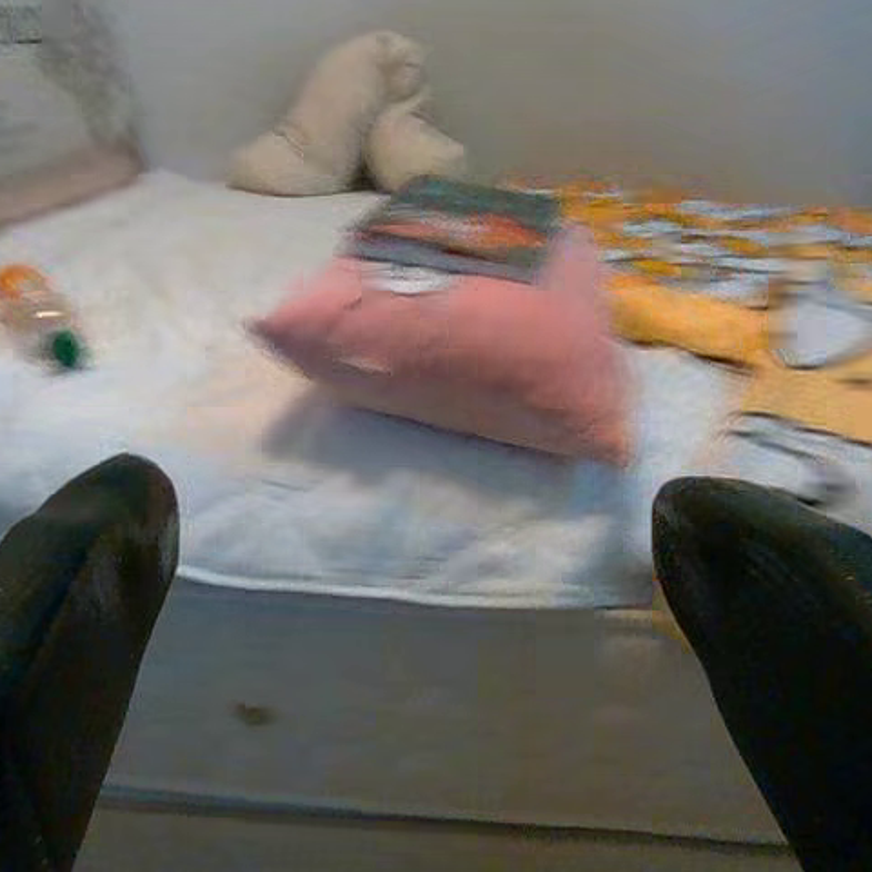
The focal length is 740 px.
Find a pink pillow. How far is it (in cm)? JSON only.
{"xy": [504, 362], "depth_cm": 48.2}
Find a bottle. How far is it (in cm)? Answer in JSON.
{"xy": [28, 307], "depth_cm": 66.8}
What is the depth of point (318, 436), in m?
0.573
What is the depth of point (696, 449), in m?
0.556
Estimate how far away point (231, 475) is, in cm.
55.0
